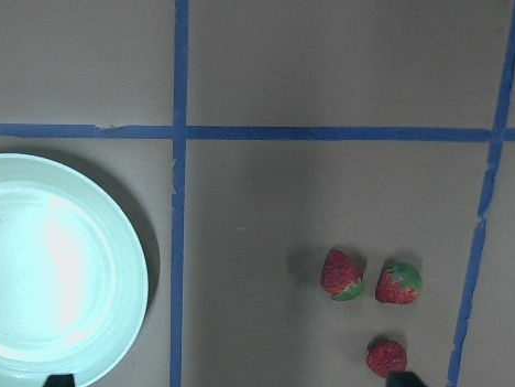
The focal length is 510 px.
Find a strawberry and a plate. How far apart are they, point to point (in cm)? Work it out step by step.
Strawberry: at (341, 276), depth ≈ 38.7 cm
Plate: at (19, 269), depth ≈ 41.2 cm
Gap across the image ≈ 25.1 cm
Depth gap = 41.2 - 38.7 = 2.5 cm
Total distance = √(gap across the image² + depth gap²) = √(25.1² + 2.5²) = 25.2 cm
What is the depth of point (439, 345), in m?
0.434
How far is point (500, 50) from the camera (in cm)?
36.7
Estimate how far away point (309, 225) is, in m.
0.405
